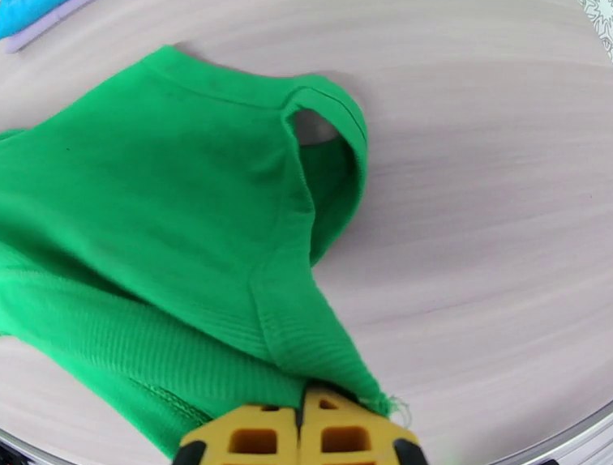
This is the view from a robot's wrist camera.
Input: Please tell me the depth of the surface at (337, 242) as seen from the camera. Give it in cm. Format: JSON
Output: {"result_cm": 20.9}
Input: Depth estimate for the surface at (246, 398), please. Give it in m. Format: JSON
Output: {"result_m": 0.085}
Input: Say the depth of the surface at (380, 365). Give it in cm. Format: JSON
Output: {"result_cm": 20.0}
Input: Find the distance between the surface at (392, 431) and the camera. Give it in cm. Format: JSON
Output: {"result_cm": 6.4}
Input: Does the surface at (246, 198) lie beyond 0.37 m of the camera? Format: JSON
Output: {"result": false}
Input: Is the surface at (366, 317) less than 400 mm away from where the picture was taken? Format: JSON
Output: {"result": true}
